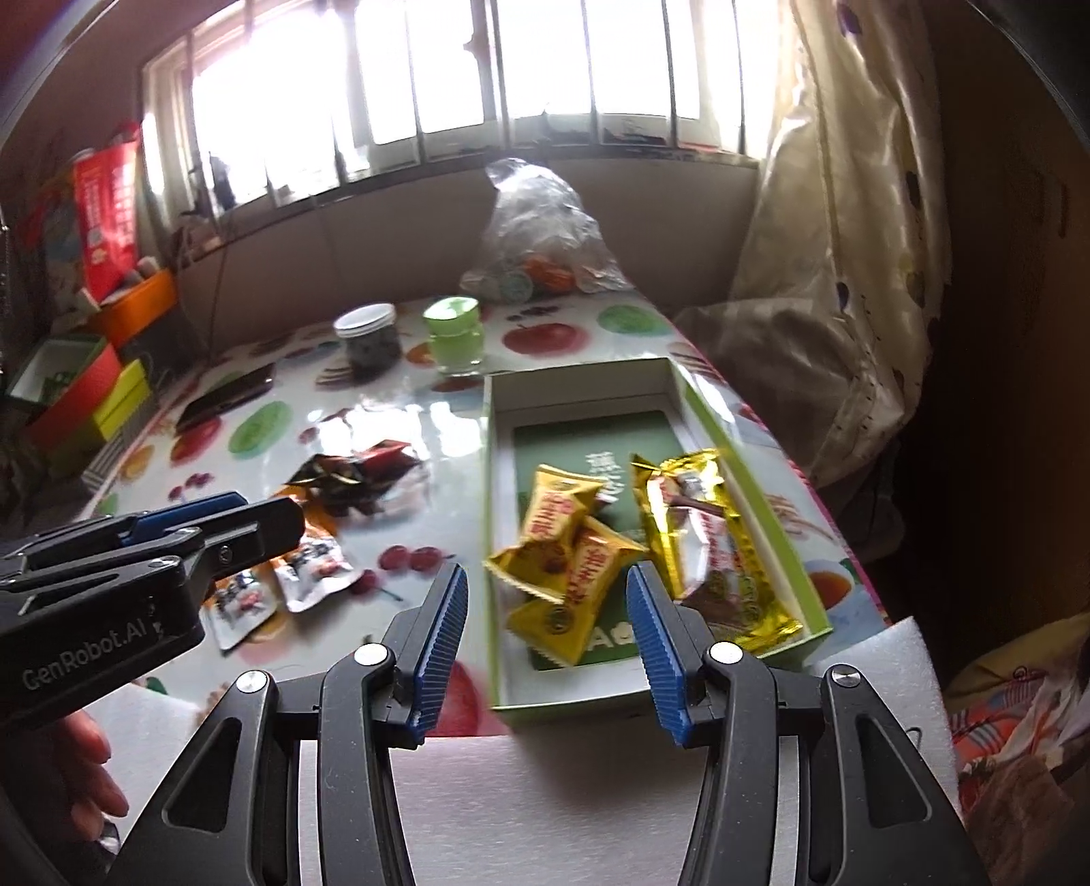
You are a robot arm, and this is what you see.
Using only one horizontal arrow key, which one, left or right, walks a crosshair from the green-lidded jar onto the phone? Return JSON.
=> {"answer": "left"}
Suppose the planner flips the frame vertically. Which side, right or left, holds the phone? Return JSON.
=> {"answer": "left"}
